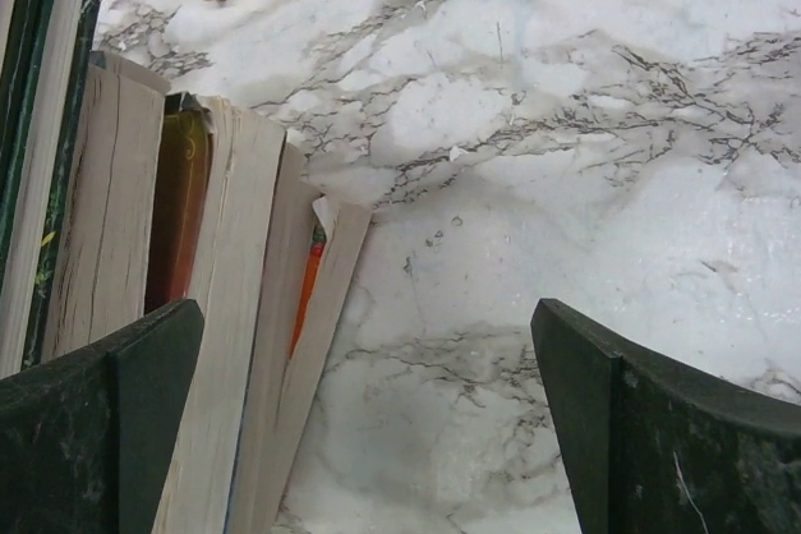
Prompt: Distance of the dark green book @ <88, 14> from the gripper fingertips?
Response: 108 millimeters.

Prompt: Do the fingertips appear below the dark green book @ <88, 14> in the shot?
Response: Yes.

